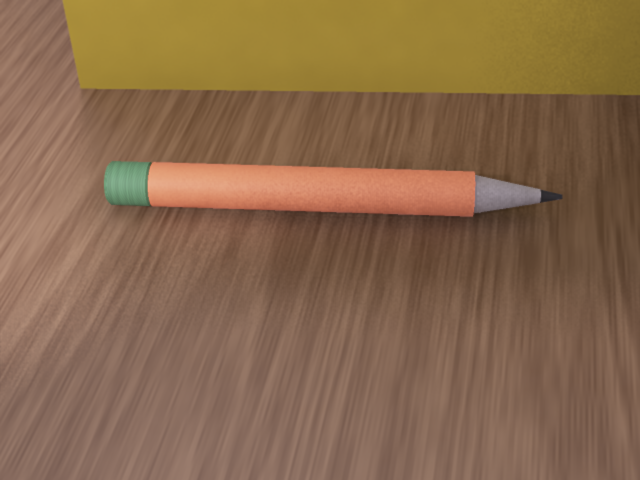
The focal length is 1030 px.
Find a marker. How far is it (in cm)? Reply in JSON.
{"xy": [313, 189], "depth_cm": 32.3}
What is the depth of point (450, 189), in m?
0.320
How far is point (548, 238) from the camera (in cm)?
32.0
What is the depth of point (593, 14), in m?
0.360
